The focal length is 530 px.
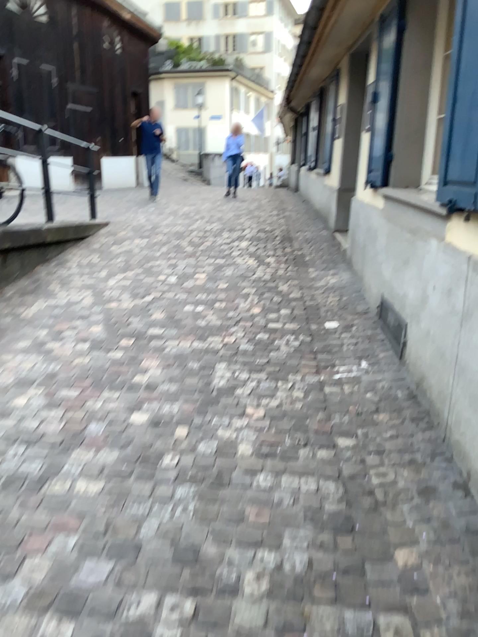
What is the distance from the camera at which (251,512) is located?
6.37 feet

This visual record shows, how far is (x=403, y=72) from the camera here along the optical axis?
3.48m

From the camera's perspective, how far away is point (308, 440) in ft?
7.84

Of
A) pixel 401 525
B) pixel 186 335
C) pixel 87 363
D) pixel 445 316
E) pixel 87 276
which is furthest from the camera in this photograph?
pixel 87 276

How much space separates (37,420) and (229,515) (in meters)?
1.11

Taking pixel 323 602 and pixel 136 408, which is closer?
pixel 323 602

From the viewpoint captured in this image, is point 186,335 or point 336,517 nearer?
point 336,517

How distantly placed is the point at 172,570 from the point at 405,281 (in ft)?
6.56

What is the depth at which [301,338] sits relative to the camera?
3482 mm

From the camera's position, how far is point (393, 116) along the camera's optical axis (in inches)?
141

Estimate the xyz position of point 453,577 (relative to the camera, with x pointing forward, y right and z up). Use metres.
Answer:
(1.66, 0.68, -0.84)

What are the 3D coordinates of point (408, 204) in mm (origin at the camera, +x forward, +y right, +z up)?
(3207, 1037, 655)

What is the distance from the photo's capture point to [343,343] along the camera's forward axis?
3.38 metres

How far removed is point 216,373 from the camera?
118 inches

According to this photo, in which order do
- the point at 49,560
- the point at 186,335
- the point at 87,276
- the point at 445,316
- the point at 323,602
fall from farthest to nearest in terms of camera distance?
the point at 87,276 → the point at 186,335 → the point at 445,316 → the point at 49,560 → the point at 323,602

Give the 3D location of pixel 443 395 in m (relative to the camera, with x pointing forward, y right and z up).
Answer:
(2.40, 0.94, -0.38)

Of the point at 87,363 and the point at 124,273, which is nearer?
the point at 87,363

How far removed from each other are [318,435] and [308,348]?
970mm

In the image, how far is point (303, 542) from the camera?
1815mm

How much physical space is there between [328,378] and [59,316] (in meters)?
1.99

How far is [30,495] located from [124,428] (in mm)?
539

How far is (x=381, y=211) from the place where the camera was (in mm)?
3707

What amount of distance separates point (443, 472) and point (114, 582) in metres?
1.32
